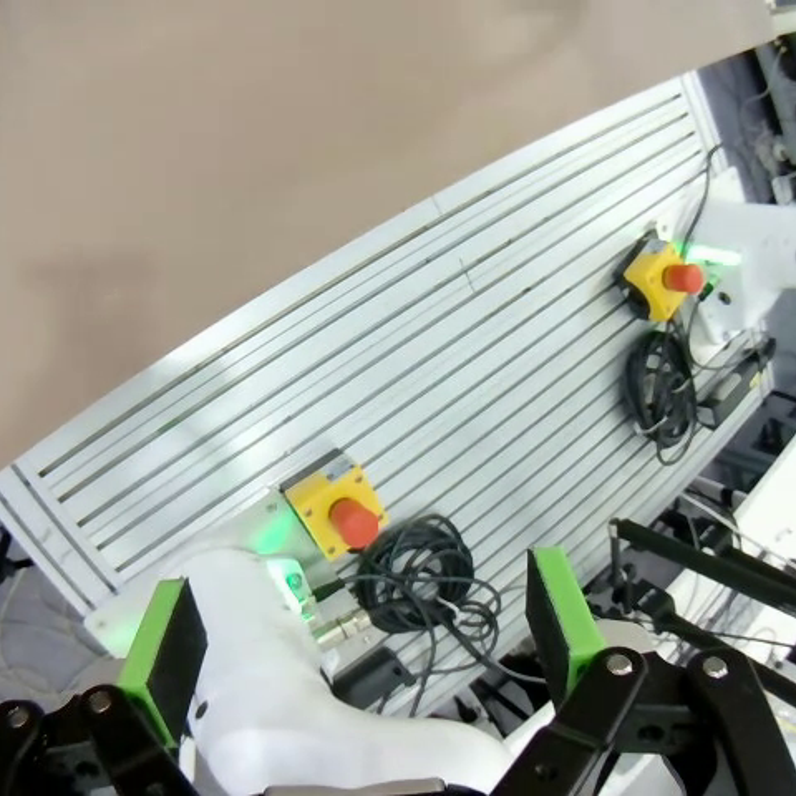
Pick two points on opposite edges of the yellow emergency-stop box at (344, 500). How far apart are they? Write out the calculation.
Real span ≈ 7.2 cm
Edges: (306, 526), (369, 484)
Apparent span = √((369 − 306)² + (526 − 484)²) = 76 px
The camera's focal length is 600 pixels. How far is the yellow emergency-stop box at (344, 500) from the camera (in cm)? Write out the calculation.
Depth = focal length × real span / apparent span = 600 × 7.2 / 76 = 56.8 cm
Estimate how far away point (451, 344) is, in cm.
64.0
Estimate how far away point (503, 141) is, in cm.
45.5
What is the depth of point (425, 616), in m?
0.657
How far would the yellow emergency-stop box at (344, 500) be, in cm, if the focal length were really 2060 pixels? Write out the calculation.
Depth = focal length × real span / apparent span = 2060 × 7.2 / 76 = 195.2 cm
